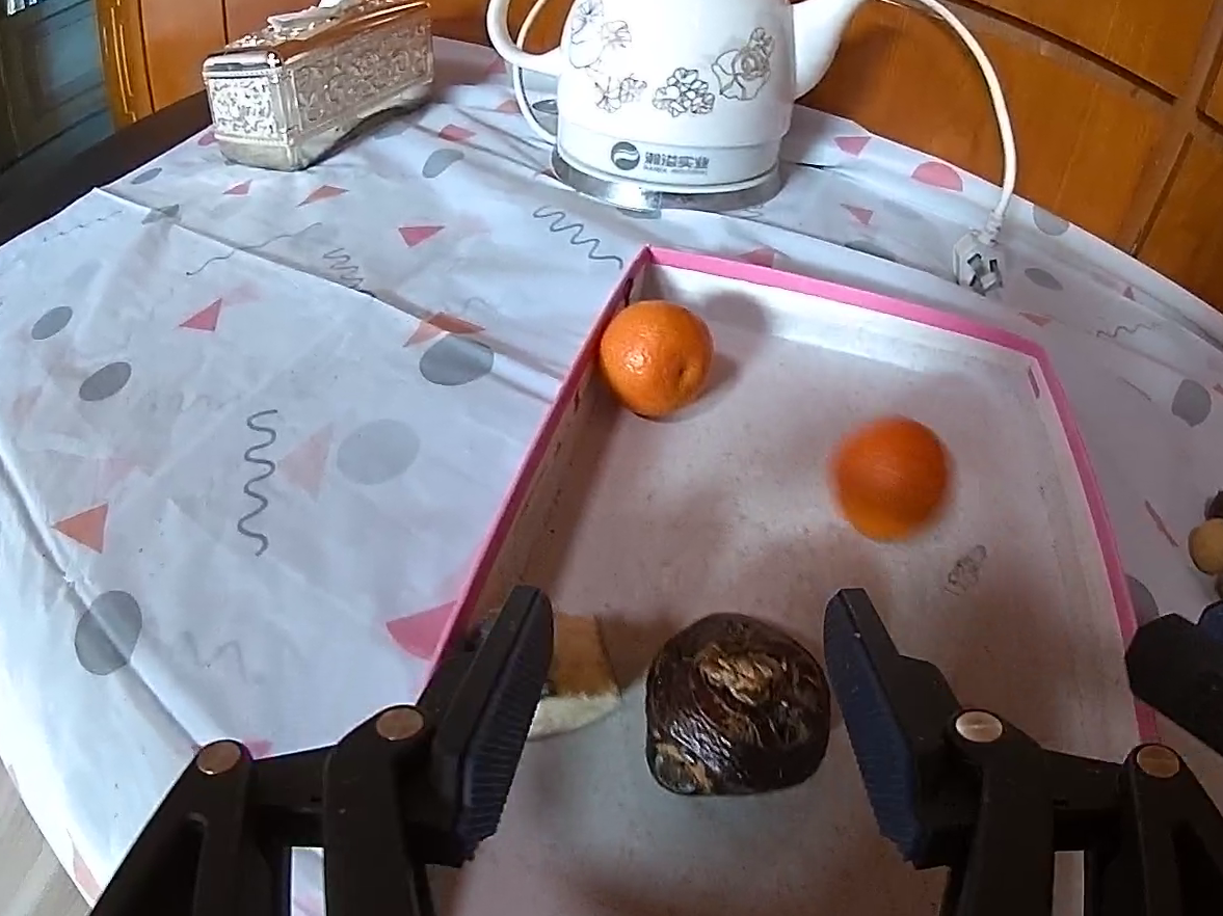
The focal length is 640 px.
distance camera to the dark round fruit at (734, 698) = 13.2 cm.
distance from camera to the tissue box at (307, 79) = 33.2 cm.
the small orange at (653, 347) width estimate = 3.8 cm.
